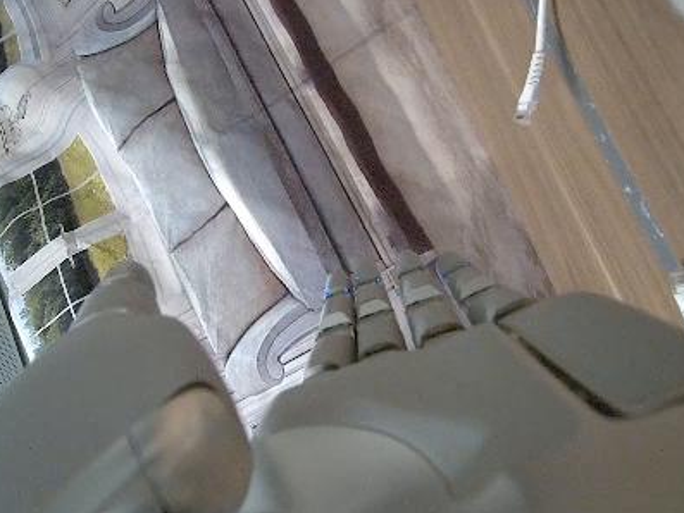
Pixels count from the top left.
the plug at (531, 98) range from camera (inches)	11.0
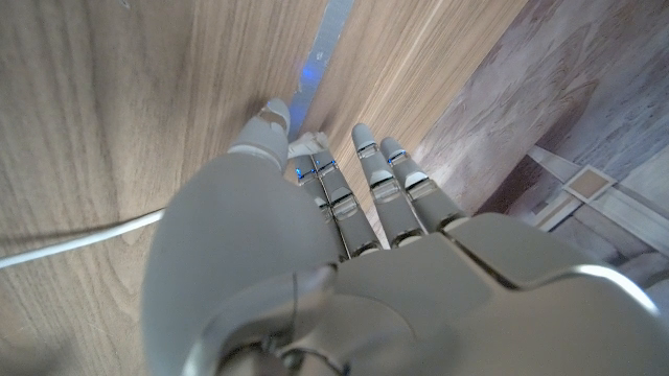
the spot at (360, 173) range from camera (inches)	12.9
